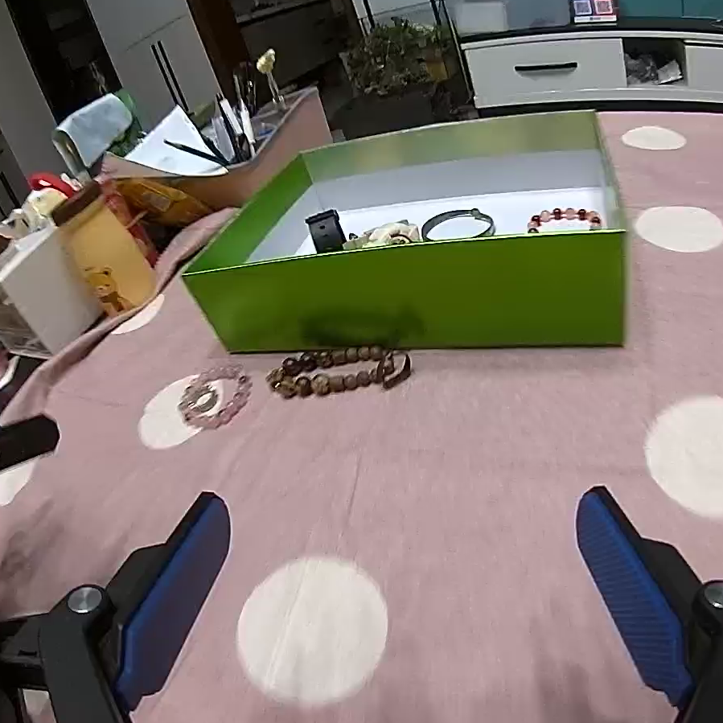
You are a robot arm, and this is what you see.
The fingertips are 9 centimeters off the table.
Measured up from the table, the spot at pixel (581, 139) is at 5 centimeters.
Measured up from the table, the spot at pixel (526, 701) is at 0 centimeters.
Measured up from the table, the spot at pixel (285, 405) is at 0 centimeters.
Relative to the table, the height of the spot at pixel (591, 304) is 3 centimeters.
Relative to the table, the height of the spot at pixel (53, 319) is 4 centimeters.
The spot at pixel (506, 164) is 3 centimeters above the table.
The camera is 20 centimeters above the table.
